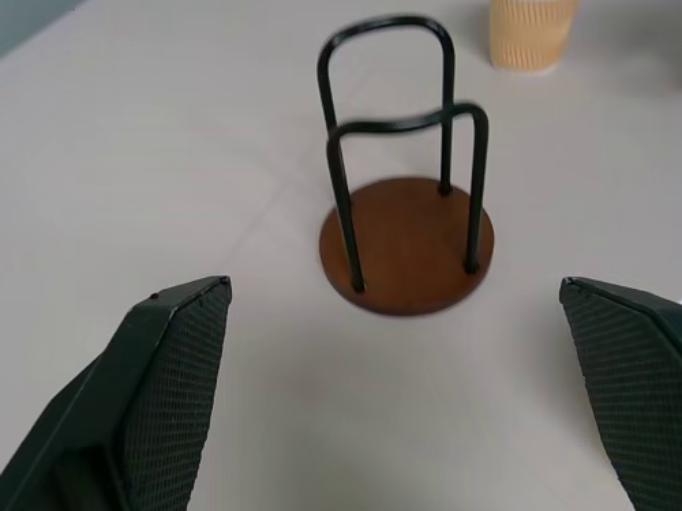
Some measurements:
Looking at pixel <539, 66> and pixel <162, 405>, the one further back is pixel <539, 66>.
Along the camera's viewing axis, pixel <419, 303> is 30 cm out.
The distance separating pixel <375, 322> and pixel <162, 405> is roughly 24 cm.
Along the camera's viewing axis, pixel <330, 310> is 31 cm out.
